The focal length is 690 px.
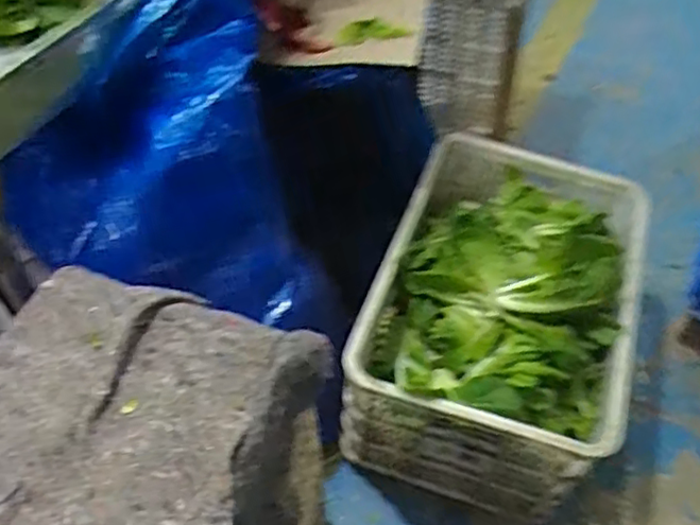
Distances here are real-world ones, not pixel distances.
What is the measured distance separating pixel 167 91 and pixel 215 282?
0.960ft

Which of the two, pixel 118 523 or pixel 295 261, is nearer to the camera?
pixel 118 523

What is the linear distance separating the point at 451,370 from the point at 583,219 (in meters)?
0.375

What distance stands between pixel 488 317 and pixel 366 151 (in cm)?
40.4

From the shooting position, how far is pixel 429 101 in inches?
59.30

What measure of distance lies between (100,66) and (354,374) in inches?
22.32

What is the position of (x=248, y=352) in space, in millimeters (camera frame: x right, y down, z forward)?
(-115, 102, 777)

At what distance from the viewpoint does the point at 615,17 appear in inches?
66.26

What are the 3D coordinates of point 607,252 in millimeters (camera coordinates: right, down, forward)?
(402, -15, 1071)

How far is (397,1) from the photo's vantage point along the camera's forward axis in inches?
46.90

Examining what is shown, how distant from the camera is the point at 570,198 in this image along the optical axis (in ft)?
4.142

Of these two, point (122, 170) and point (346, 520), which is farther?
point (346, 520)

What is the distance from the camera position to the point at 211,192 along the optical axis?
3.310 ft

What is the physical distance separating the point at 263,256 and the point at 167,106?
0.863 ft

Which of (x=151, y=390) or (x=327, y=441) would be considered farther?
(x=327, y=441)

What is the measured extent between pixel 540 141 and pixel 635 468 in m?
0.779

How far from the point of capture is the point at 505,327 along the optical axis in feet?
3.603

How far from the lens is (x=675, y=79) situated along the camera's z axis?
1755 millimetres

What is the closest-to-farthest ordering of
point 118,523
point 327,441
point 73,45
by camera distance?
point 118,523
point 73,45
point 327,441

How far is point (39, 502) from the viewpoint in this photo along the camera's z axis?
26.26 inches

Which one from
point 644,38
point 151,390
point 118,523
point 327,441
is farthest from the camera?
point 644,38

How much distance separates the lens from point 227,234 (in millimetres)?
1035

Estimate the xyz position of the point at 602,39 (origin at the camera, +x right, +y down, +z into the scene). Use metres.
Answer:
(0.633, -0.559, 1.707)
